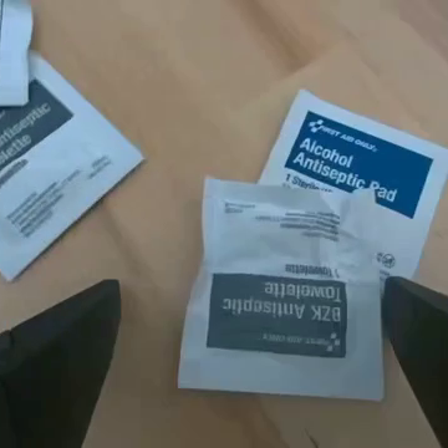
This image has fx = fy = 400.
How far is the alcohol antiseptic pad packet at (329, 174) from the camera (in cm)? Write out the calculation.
Actual size ≈ 5.0 cm
Opposite edges: (272, 150), (433, 217)
Apparent size = √((433 - 272)² + (217 - 150)²) = 174 px
Depth = focal length · actual size / apparent size = 400 · 5.0 / 174 = 11.5 cm
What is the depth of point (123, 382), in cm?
10.7
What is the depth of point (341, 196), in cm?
11.7
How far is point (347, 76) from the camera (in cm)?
12.6
